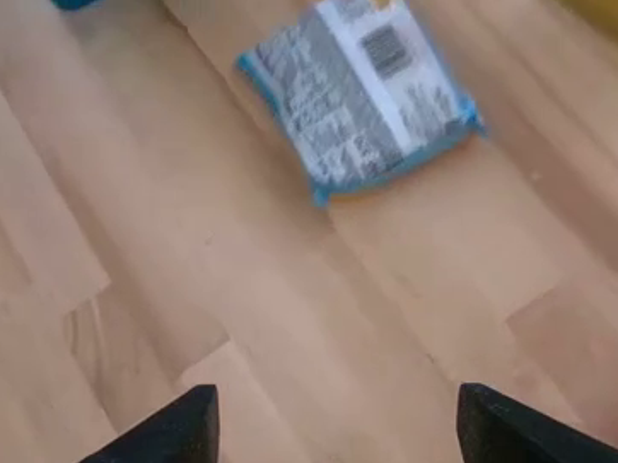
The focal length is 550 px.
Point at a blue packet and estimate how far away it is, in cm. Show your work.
Position in the image: (374, 110)
Edges: (285, 132), (434, 49)
Apparent span = √((434 - 285)² + (132 - 49)²) = 171 px
True span ≈ 10.0 cm
Distance = focal length × true span / apparent span = 550 × 10.0 / 171 = 32.2 cm
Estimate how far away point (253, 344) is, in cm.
34.2
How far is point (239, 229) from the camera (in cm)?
36.0
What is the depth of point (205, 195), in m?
0.368
